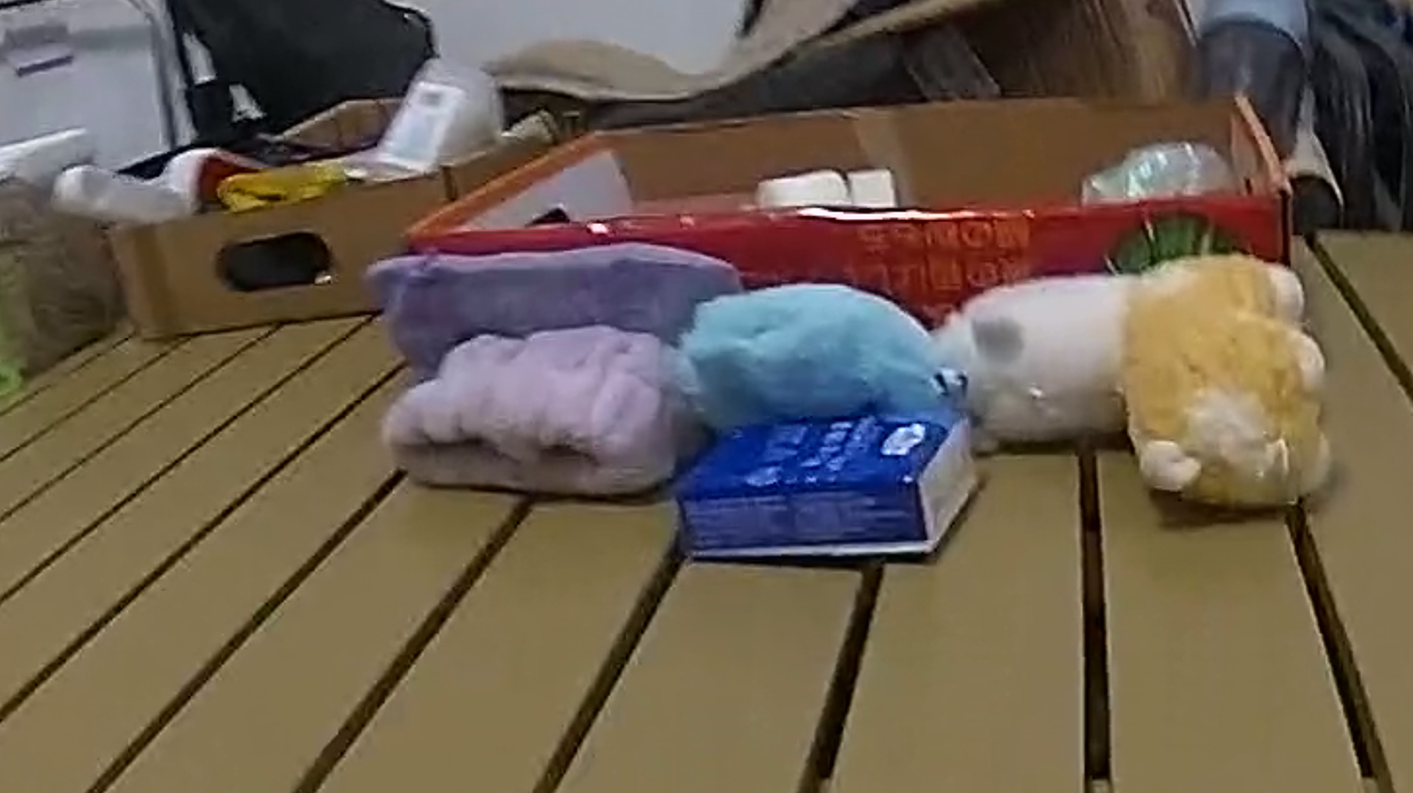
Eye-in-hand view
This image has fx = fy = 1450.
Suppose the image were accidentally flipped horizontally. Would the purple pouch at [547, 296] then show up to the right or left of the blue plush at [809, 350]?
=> right
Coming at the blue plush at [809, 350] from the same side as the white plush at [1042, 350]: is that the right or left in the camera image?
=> right
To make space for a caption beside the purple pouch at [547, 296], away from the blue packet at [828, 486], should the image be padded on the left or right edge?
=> left
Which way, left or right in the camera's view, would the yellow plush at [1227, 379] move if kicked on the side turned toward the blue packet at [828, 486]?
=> right
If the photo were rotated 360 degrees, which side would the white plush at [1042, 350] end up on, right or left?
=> right
